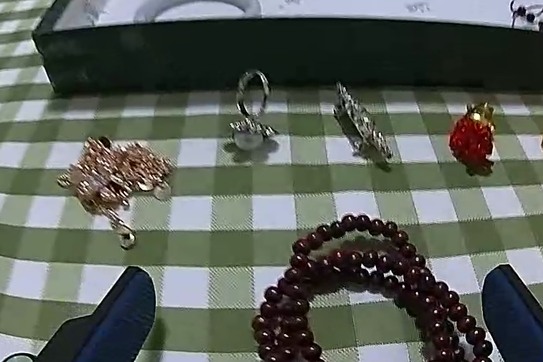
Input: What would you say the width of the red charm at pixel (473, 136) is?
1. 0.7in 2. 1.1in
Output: 1
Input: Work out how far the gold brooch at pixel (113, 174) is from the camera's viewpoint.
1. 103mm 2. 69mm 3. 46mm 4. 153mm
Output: 4
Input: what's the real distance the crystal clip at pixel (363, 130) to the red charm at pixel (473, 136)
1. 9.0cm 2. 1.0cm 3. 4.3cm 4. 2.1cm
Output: 3
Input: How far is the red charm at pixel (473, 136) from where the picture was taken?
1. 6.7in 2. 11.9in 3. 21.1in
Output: 1
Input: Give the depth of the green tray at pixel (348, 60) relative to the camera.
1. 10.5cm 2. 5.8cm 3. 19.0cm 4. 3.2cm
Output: 3
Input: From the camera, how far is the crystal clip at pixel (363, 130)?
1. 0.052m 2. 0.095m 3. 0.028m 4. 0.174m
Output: 4
